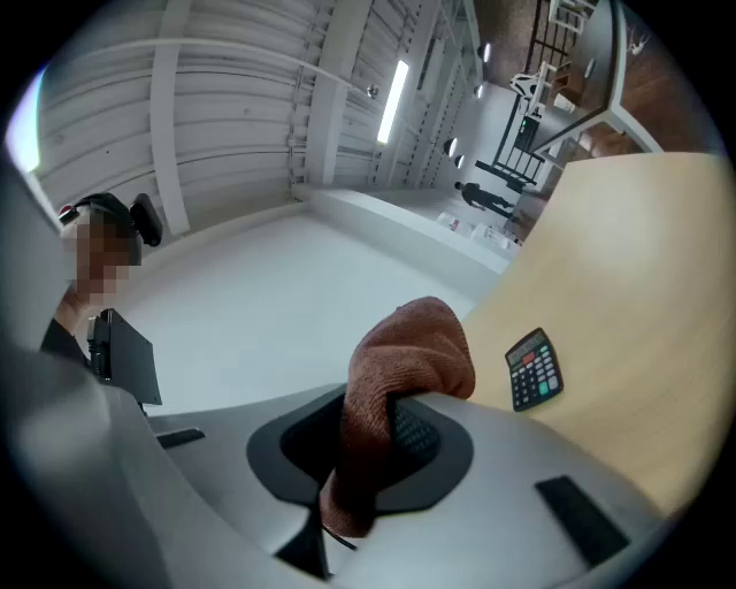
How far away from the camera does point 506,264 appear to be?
136.5 cm

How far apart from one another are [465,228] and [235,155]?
8.359 feet

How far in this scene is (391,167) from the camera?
3.033 metres

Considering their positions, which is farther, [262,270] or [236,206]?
[236,206]

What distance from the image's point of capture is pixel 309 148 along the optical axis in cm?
164.1

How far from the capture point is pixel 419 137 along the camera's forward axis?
11.256 feet

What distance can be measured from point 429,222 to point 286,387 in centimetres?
175.9

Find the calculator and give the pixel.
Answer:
(535, 369)

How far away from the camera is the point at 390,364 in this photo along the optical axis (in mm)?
84

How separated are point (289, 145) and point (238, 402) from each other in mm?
2328

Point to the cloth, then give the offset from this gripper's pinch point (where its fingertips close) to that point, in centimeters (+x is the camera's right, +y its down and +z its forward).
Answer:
(404, 381), offset (2.6, -0.8, -2.4)

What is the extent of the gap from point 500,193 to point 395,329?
6.292 meters

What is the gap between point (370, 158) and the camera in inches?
107.93

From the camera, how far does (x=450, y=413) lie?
0.199 feet

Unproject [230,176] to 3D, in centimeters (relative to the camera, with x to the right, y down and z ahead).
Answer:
(-131.3, -112.8, 121.0)

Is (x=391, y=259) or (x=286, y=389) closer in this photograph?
(x=286, y=389)

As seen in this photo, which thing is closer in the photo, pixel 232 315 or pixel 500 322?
pixel 500 322

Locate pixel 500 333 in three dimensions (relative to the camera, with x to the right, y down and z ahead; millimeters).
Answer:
(452, 133, 492)

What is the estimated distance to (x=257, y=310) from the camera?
0.799 metres
